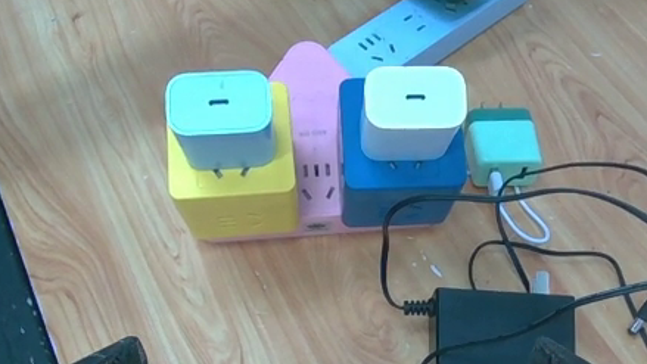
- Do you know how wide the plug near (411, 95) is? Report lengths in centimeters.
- About 4.3 cm across.
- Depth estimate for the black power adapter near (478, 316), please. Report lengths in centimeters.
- It's 32.4 cm away.
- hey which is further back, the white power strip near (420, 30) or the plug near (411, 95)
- The farther one is the white power strip.
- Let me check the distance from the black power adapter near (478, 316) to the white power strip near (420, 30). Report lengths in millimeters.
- I get 213 mm.
